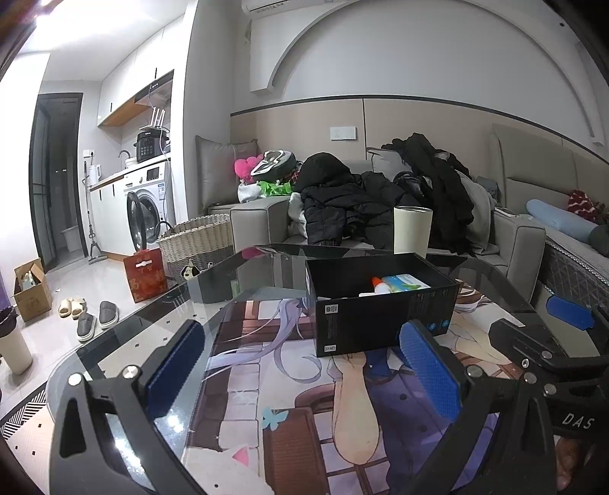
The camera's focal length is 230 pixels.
Q1. is the black box located at 381,316 closer than 0.1 m to the camera
Return JSON.
A1. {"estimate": false}

Q2. Could you estimate how far the spot at 340,322 is from the camera? In metres, please. Return JSON.
A2. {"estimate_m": 0.227}

Q3. Of the two, the flat packet located at 405,283 and the printed mat located at 267,380, which one is farther back? Return JSON.
A3. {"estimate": "flat packet"}

Q4. Tell me the distance from the viewpoint to the spot at 441,150. In metres, please. Return JSON.
A4. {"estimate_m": 1.147}

Q5. Could you estimate how far the small orange-capped bottle located at 378,283 is from the camera? In metres, please. Return JSON.
A5. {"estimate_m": 0.322}

Q6. distance from camera to the spot at 425,79? In metres, please. Return JSON.
A6. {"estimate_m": 1.091}

Q7. Checking: how far is the spot at 365,117 from my camera right now? In metres, please. Return JSON.
A7. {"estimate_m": 1.309}

